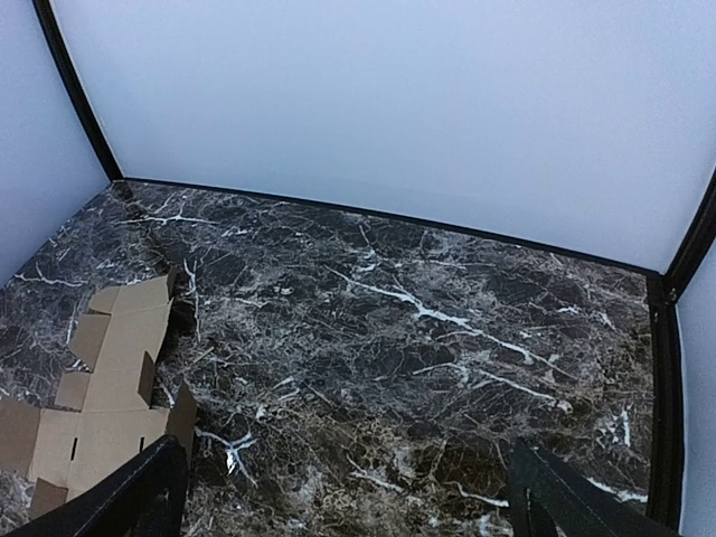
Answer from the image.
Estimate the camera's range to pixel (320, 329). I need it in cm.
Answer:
approximately 43.0 cm
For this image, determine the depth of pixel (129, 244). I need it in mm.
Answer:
approximately 614 mm
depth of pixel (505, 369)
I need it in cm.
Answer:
approximately 35.9 cm
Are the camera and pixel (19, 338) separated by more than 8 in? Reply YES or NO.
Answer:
YES
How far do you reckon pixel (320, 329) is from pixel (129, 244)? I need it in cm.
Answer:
approximately 42.2 cm
